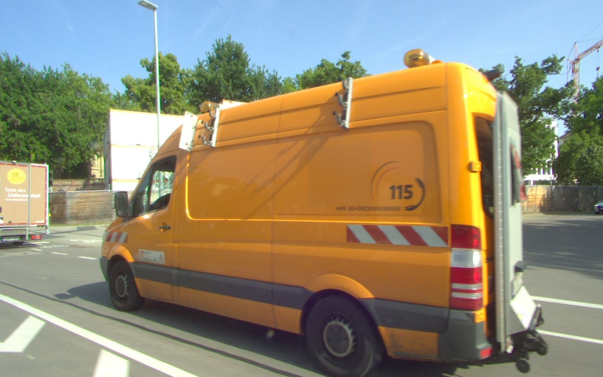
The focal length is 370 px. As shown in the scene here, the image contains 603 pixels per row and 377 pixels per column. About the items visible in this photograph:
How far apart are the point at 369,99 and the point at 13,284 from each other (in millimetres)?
7821

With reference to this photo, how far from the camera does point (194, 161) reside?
4490 millimetres

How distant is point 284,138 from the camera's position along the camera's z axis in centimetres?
365

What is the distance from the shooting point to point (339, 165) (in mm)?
3205

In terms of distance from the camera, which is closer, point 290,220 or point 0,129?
point 290,220

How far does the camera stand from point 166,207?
5.46 metres

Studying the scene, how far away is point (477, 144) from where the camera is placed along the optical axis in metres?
2.56

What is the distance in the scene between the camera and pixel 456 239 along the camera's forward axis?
7.99ft

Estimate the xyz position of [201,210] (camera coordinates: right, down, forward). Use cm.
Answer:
(-113, 24, 430)

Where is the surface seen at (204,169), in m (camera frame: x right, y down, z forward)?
(-1.11, -0.21, 4.35)

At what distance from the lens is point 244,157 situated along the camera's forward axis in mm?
3955

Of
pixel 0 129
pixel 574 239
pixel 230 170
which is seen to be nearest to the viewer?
pixel 230 170

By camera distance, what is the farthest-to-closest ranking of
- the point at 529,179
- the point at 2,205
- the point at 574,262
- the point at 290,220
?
1. the point at 2,205
2. the point at 574,262
3. the point at 290,220
4. the point at 529,179

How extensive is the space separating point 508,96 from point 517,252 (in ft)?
4.09

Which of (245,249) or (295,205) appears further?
(245,249)

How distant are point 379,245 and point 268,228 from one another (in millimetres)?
1209

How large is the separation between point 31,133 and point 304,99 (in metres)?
45.1

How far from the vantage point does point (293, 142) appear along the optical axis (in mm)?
3586

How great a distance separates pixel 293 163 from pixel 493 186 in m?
1.77

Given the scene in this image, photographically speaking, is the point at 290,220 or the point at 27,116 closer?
the point at 290,220

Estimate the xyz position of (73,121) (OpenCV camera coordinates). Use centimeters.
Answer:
(-2417, -682, 4131)

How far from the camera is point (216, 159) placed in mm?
4255

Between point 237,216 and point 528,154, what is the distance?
271 centimetres
